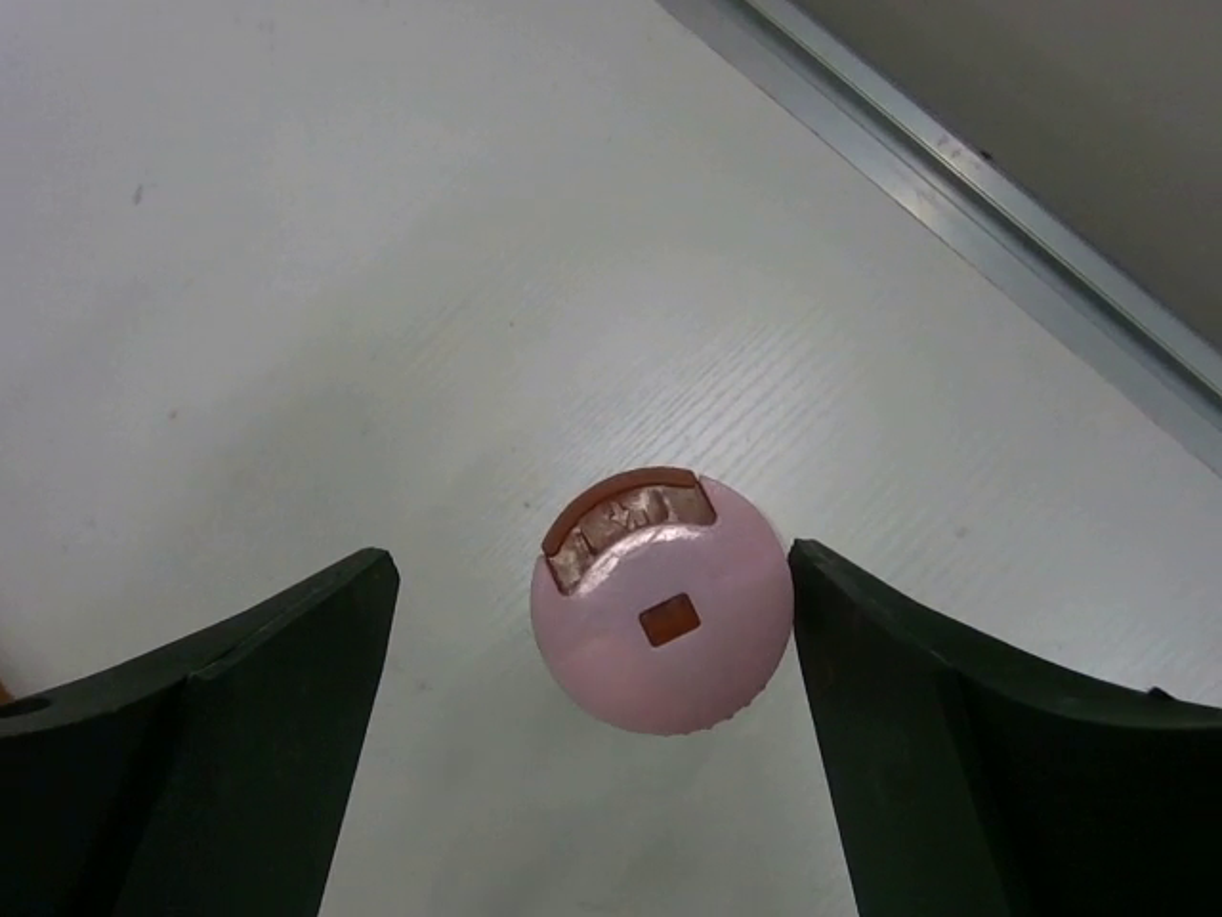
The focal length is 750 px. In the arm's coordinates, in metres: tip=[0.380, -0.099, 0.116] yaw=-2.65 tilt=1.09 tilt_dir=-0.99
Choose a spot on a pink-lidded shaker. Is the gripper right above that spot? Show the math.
Pink-lidded shaker: pixel (663, 604)
Going straight down, the gripper lands at: (589, 562)
Gap right in the image ≈ 0.016 m
Gap up in the image ≈ -0.008 m
Image right, in the arm's axes = (cos(yaw), sin(yaw)) = (cos(-2.65), sin(-2.65)) = (-0.882, -0.472)
Image up, in the arm's axes = (-sin(yaw), cos(yaw)) = (0.472, -0.882)
Move = gap right × image right + gap up × image up = 0.016 × (-0.882, -0.472) + (-0.008) × (0.472, -0.882) = (-0.018, 0.000) m
Target = tip + move = (0.380, -0.099) + (-0.018, 0.000) = (0.362, -0.099) m
Distance to move = √((-0.018)² + 0.000²) = 0.018 m
Lined up (within 0.02 m)? 0.018 < 0.02, so yes
